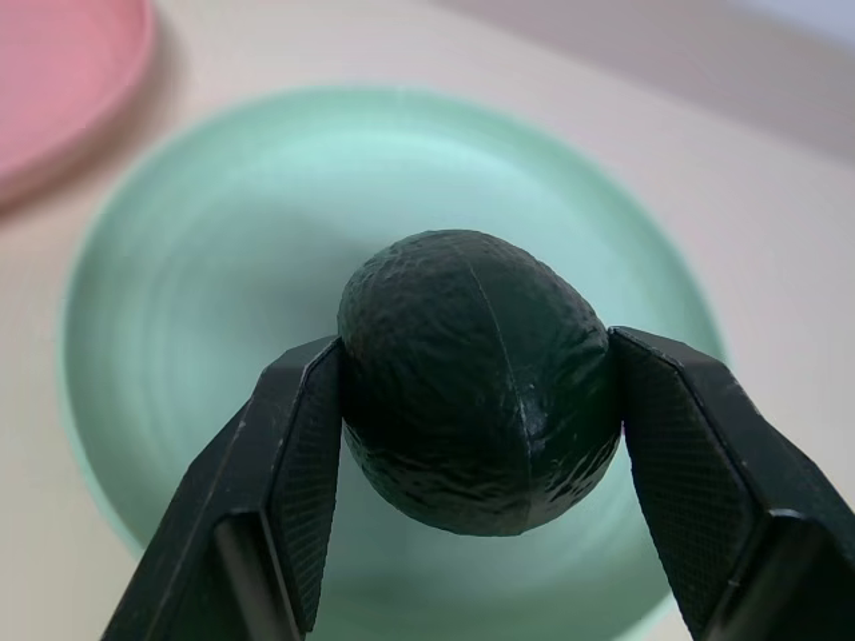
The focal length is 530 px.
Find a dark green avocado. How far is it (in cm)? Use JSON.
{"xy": [478, 387], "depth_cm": 7.7}
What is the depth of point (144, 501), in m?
0.121
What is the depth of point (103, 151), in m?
0.177
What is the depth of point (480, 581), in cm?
12.7
